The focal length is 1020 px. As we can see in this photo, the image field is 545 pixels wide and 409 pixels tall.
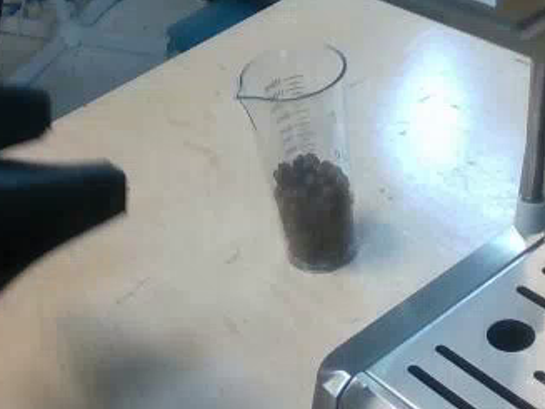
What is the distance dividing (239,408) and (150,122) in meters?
0.271

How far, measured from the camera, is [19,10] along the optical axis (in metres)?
2.652

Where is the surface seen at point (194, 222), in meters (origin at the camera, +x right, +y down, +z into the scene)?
(-0.046, 0.011, 0.601)

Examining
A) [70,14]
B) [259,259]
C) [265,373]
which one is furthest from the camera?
[70,14]

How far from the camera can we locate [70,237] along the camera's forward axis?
1.285 ft

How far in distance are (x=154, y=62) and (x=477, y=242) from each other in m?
1.853

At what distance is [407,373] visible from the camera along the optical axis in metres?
0.409

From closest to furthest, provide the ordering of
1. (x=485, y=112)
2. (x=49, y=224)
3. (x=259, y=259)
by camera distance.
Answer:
1. (x=49, y=224)
2. (x=259, y=259)
3. (x=485, y=112)

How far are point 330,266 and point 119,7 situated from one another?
7.040ft

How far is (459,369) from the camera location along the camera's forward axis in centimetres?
40.7

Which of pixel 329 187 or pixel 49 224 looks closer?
pixel 49 224

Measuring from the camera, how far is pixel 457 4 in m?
0.269

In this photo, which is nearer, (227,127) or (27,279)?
(27,279)

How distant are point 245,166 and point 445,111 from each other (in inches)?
5.10

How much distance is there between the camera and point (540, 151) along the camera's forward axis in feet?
1.339

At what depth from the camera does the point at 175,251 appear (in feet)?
1.917

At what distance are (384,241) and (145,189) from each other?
16.2cm

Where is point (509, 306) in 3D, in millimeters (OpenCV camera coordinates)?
(99, 43, 431)

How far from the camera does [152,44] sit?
7.886ft

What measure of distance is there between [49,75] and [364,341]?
6.706 ft

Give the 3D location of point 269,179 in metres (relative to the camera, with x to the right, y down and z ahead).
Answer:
(-0.002, -0.013, 0.532)

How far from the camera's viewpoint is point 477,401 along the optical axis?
0.393 metres

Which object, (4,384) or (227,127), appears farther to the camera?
(227,127)
